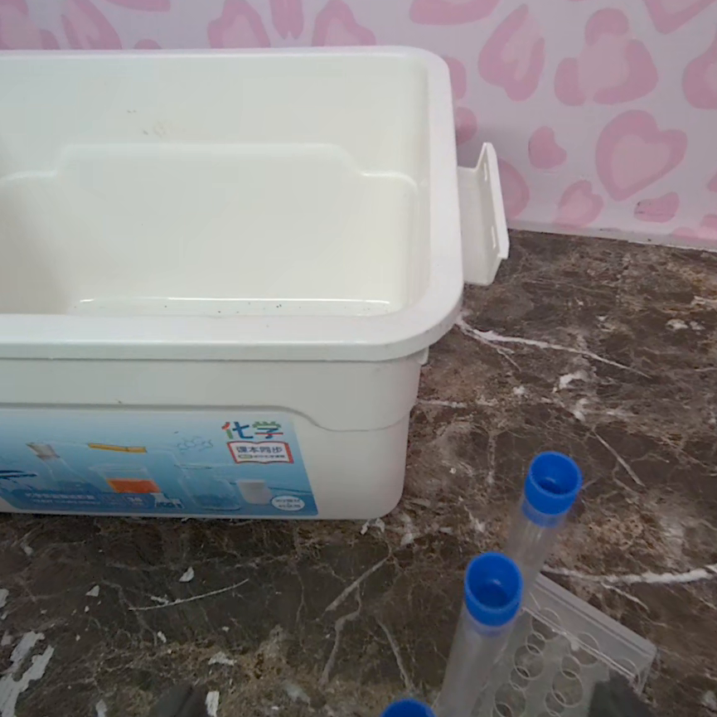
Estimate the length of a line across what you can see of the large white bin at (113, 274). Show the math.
Physical size ~ 25.9 cm
Opposite edges: (115, 53), (120, 513)
Size in the image = sqrt((120 - 115)**2 + (513 - 53)**2) = 460 px
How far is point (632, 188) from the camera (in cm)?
51.0
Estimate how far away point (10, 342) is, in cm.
19.3
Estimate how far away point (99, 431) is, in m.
0.258
